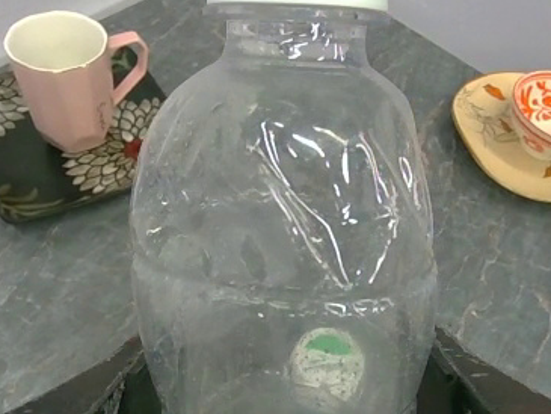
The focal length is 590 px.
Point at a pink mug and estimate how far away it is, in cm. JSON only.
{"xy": [58, 49], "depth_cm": 52.1}
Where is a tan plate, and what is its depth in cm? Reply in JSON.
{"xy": [480, 106], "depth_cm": 68.8}
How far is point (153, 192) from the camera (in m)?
0.10
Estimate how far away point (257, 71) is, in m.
0.09
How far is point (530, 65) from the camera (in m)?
0.75
